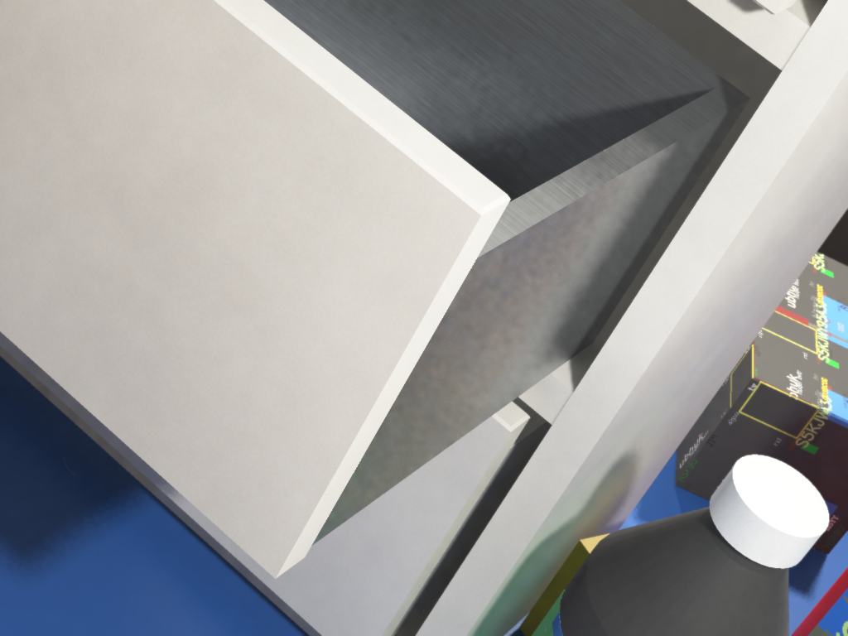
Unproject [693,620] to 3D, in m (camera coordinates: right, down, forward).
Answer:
(0.074, 0.083, 0.521)

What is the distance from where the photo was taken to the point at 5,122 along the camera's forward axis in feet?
1.46

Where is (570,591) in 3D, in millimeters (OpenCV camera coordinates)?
(43, 80, 551)

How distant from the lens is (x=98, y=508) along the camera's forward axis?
2.136ft

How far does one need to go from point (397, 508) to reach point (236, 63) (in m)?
0.22

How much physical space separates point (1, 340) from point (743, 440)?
0.31 meters

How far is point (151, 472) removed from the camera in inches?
25.45

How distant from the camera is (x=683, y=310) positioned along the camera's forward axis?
52.8cm

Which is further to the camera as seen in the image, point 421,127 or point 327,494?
point 327,494

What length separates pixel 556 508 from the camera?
0.58 metres

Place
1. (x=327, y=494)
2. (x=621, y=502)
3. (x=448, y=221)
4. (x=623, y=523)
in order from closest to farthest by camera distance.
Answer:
1. (x=448, y=221)
2. (x=327, y=494)
3. (x=621, y=502)
4. (x=623, y=523)

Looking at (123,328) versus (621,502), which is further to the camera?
(621,502)

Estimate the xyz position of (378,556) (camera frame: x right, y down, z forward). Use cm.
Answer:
(-1.5, 7.6, 60.3)

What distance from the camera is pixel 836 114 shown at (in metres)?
0.51

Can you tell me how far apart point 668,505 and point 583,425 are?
0.24 metres

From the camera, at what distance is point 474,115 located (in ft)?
1.86

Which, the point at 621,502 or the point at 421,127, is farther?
the point at 621,502

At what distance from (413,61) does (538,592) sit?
0.703 ft

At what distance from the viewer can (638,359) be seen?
21.30 inches

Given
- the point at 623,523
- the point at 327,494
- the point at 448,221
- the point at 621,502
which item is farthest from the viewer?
the point at 623,523

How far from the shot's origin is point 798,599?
2.554ft

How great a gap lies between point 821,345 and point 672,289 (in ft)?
0.97

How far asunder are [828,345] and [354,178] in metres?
0.45
